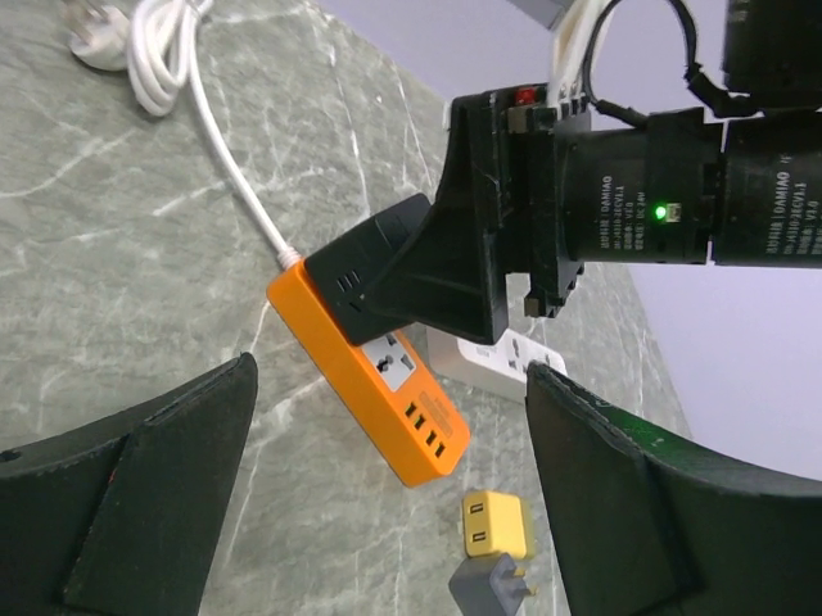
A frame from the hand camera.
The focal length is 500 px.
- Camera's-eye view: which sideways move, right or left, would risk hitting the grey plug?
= right
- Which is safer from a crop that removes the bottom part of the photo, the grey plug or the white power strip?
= the white power strip
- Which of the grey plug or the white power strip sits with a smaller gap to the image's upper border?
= the white power strip
